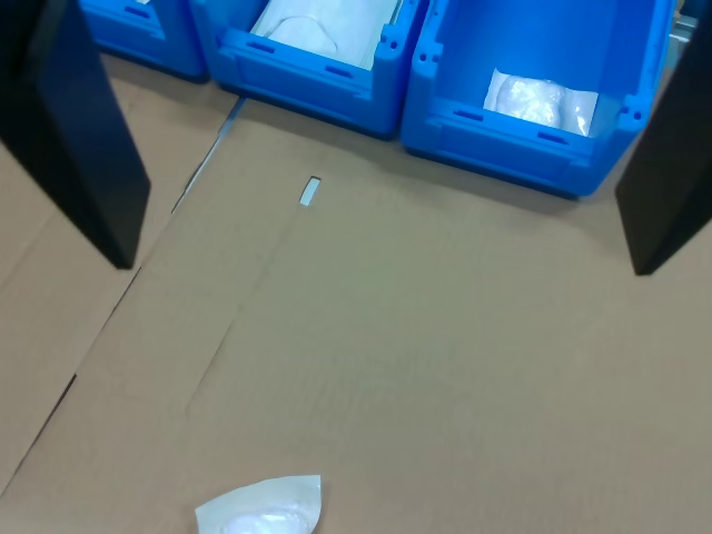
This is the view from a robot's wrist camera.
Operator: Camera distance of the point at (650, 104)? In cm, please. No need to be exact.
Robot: about 42 centimetres
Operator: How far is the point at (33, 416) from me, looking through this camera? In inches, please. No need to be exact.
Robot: about 16 inches
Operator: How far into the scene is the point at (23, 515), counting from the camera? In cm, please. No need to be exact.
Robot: about 38 centimetres
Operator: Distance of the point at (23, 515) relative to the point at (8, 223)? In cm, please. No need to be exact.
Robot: about 20 centimetres
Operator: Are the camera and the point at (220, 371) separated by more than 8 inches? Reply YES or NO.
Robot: YES
